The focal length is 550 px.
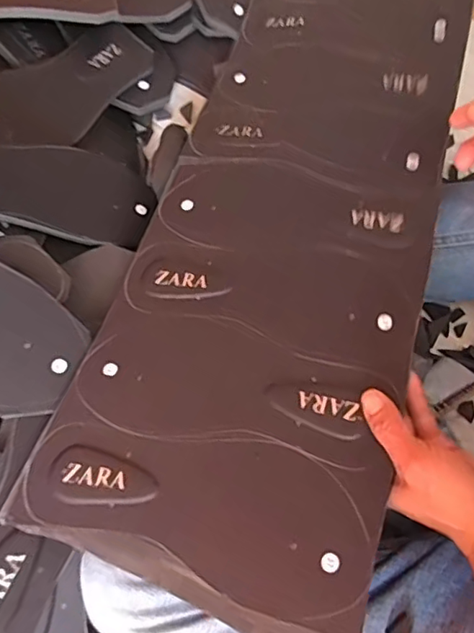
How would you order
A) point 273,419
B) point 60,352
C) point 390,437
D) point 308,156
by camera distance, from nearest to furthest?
point 390,437 → point 273,419 → point 60,352 → point 308,156

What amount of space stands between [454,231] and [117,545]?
14.74 inches

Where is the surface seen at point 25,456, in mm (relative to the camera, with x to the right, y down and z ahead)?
(-157, 104, 434)

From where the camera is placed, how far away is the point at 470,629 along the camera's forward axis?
0.384 meters

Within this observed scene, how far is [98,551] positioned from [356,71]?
0.492 metres

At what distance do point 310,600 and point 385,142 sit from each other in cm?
38.9

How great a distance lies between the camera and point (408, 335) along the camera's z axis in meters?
0.407

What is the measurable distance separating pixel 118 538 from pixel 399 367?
8.96 inches

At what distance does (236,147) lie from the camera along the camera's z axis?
540 mm

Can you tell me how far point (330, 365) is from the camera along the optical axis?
0.412m

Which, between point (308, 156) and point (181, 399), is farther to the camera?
point (308, 156)

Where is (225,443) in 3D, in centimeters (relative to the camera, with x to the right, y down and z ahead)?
(-0.7, 9.1, 40.4)

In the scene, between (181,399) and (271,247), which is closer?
(181,399)

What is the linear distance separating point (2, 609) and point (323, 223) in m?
0.371

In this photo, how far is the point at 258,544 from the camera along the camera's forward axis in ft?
1.197

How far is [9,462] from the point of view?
0.434 metres

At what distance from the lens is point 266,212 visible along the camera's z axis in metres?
0.499

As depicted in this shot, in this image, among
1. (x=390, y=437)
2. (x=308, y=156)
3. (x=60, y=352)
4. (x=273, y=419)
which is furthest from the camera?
(x=308, y=156)

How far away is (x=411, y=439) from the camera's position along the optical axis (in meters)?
0.353

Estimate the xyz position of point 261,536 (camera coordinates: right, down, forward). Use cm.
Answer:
(1.7, 14.3, 36.7)

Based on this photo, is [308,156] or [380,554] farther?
[308,156]

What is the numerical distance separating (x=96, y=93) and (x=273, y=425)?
41.5cm

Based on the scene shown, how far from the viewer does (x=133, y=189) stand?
0.566 meters
